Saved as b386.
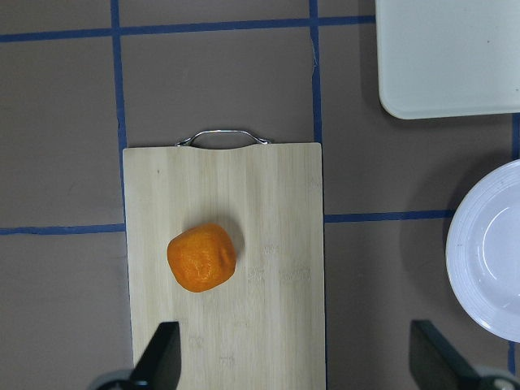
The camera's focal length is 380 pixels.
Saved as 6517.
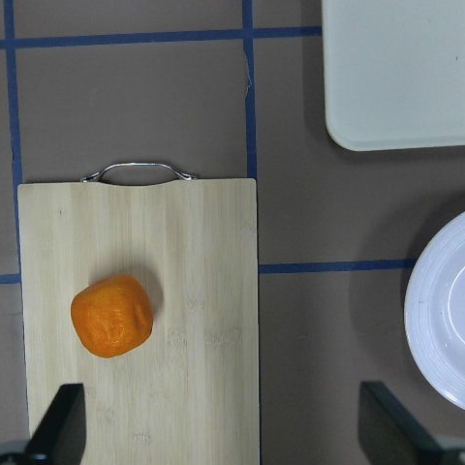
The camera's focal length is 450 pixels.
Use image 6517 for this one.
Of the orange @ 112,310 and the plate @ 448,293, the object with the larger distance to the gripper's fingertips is the plate.
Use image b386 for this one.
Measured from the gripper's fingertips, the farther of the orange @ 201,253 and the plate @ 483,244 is the plate.
